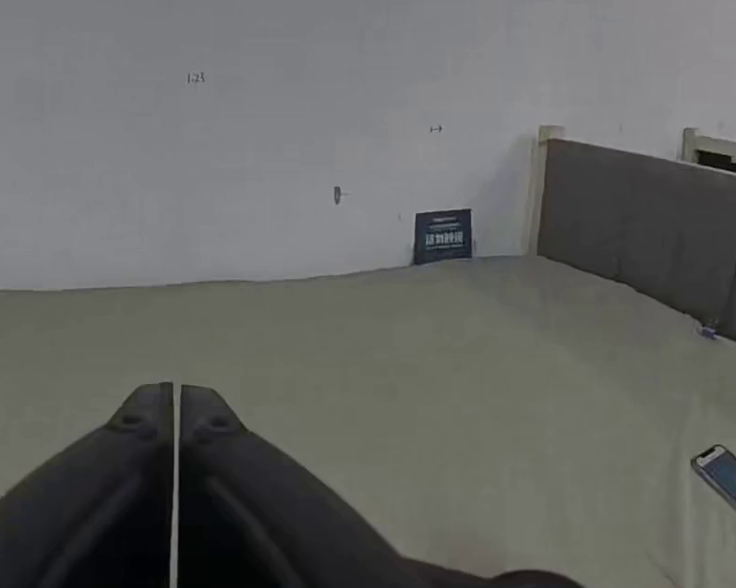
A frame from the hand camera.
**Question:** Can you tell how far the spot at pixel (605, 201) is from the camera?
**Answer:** 1.20 meters from the camera.

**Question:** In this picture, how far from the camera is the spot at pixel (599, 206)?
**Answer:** Roughly 1.22 meters from the viewpoint.

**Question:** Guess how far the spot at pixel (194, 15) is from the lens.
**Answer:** Roughly 0.97 meters.

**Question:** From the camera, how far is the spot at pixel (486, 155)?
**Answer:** 1.40 meters from the camera.

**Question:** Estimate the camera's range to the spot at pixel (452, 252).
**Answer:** It's 1.45 meters away.

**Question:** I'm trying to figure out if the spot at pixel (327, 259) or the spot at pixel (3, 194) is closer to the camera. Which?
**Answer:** The spot at pixel (3, 194), it seems.

